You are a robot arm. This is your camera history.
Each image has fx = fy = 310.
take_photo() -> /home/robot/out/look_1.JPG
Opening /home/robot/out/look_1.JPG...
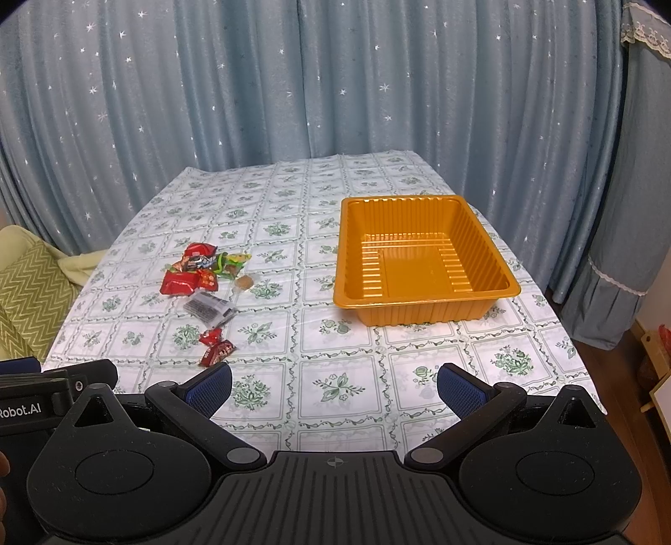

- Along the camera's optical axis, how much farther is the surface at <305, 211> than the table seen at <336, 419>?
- 341 mm
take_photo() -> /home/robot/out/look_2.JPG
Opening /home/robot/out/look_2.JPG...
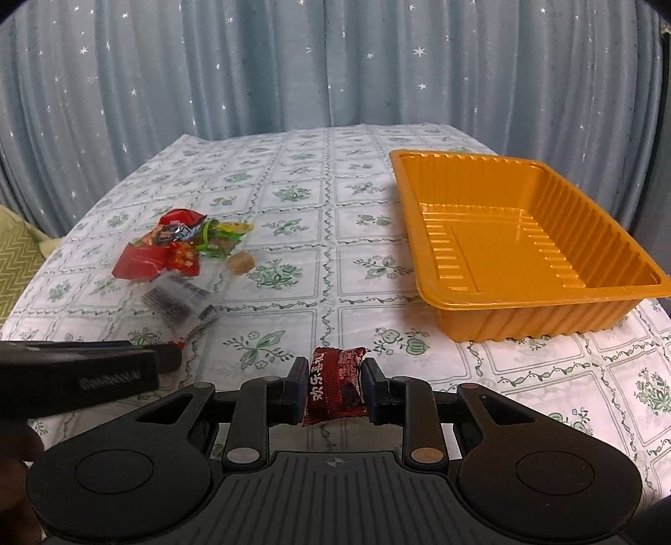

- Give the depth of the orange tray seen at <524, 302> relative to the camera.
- 147 mm
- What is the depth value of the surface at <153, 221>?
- 397 mm
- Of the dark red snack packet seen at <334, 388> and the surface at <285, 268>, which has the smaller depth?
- the dark red snack packet seen at <334, 388>
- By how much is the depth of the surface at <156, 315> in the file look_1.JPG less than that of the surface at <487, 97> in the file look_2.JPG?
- 303 mm
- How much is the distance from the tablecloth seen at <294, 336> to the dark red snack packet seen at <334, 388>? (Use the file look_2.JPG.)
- 98 mm
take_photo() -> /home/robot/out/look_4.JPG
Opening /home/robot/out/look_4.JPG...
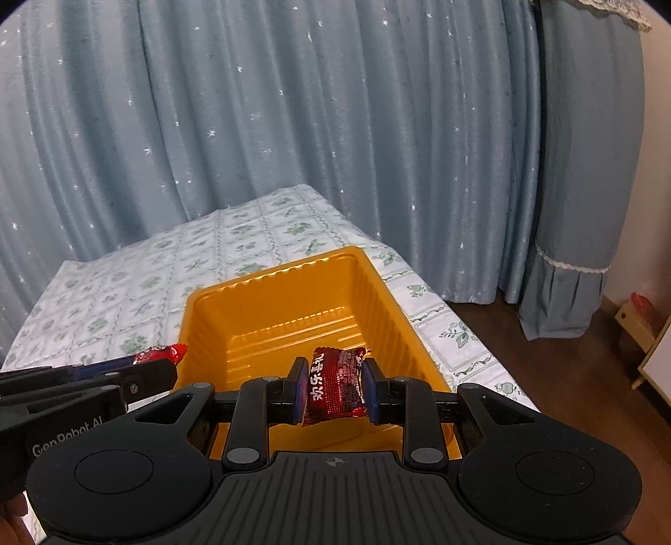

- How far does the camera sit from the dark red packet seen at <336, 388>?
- 131 mm
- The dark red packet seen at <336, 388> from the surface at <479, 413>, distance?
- 71 mm
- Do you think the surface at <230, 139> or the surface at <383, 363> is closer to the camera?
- the surface at <383, 363>
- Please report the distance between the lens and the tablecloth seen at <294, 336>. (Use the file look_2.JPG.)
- 223 mm
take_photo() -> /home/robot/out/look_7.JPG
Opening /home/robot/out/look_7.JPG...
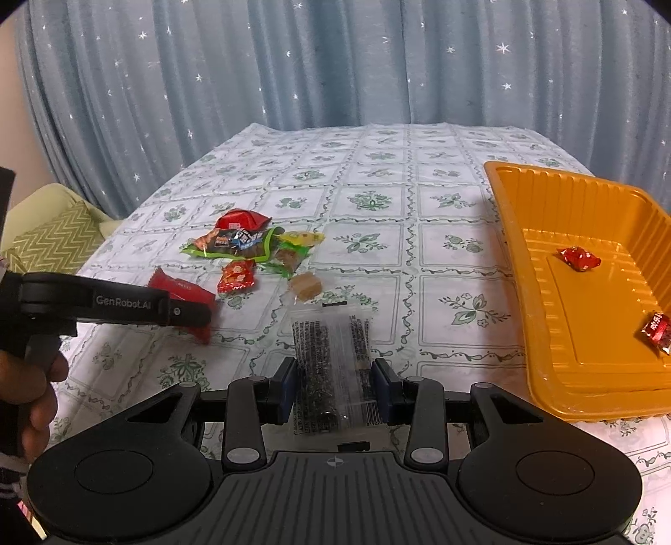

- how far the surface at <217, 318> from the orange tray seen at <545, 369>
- 234 mm
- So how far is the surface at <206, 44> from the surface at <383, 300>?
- 879 mm
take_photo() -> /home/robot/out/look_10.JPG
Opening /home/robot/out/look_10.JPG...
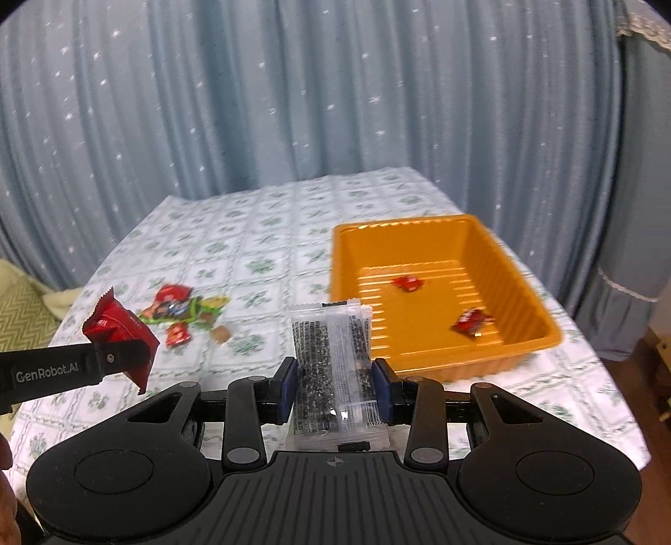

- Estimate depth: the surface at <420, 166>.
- 926 mm
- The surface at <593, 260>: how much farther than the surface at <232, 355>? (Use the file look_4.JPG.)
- 539 mm
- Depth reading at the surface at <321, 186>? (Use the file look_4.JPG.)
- 885 mm
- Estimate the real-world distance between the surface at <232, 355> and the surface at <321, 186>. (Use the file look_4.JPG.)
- 664 mm
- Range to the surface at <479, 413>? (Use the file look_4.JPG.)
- 71 mm
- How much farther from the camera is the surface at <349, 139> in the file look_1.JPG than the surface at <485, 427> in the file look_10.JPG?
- 892 mm
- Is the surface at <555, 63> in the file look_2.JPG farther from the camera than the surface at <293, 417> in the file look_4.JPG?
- yes
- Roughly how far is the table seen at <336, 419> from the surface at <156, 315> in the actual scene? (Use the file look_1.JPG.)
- 323 mm
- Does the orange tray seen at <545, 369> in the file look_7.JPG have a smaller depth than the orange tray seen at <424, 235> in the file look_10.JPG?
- yes
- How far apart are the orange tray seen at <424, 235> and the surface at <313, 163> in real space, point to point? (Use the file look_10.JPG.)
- 560 mm
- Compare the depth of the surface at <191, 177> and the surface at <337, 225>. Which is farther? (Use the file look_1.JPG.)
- the surface at <191, 177>
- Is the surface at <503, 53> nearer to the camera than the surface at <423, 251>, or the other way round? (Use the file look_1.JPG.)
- the surface at <423, 251>
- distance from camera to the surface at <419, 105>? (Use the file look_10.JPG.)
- 811 mm
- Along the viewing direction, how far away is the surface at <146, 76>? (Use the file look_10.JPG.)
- 644 mm
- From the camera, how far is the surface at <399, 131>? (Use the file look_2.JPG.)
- 661 mm
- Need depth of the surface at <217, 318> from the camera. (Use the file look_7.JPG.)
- 249 mm
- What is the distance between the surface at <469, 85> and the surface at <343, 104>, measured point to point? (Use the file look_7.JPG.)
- 343 mm
